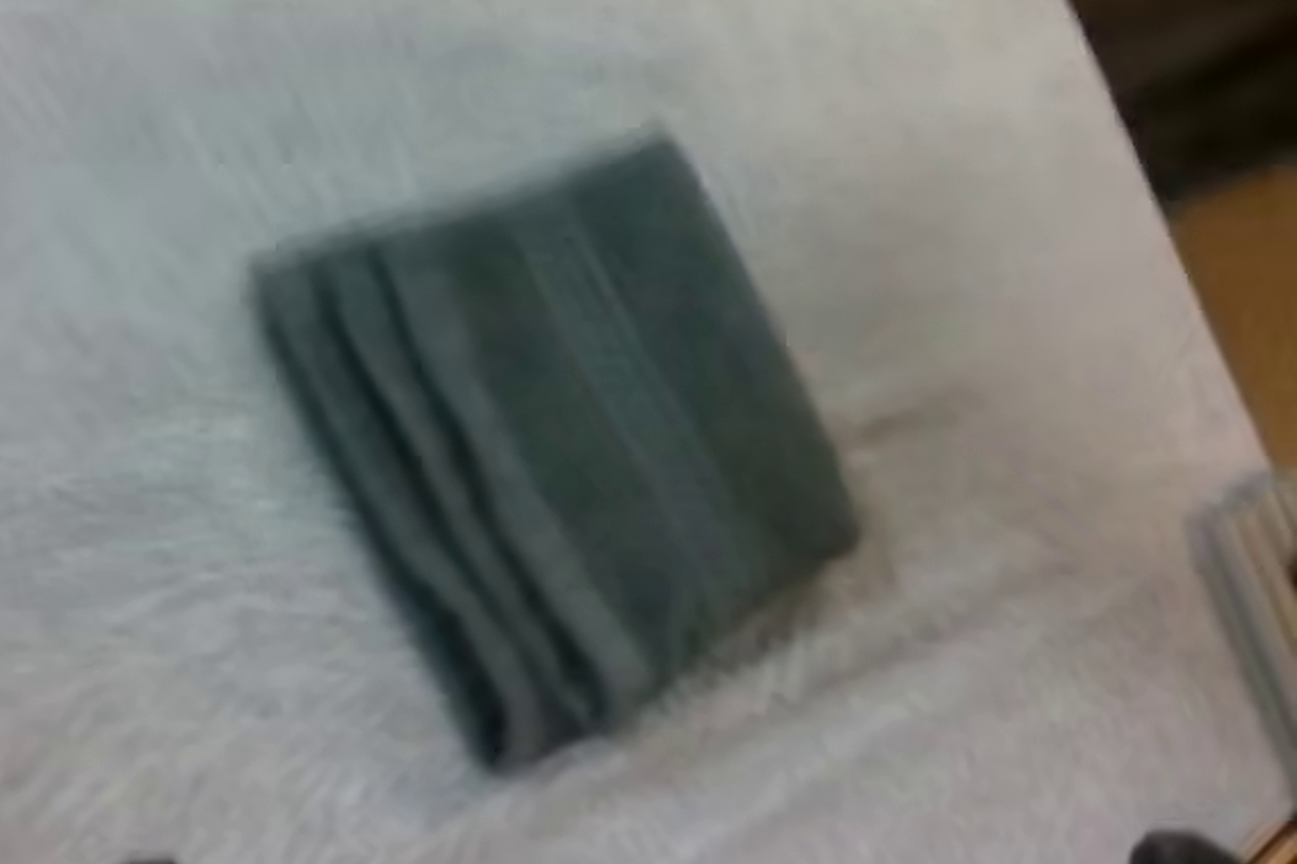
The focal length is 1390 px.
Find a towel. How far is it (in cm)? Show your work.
Pixel: (545, 384)
Endpoints: (457, 211), (686, 667)
Size in the image = sqrt((686 - 457)^2 + (667 - 211)^2) = 510 px
Actual size ≈ 13.2 cm
Distance from the camera = focal length * actual size / size in the image = 1390 * 13.2 / 510 = 36.0 cm
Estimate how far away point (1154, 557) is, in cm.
50.6
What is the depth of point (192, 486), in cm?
29.6
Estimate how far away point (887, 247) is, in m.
0.466
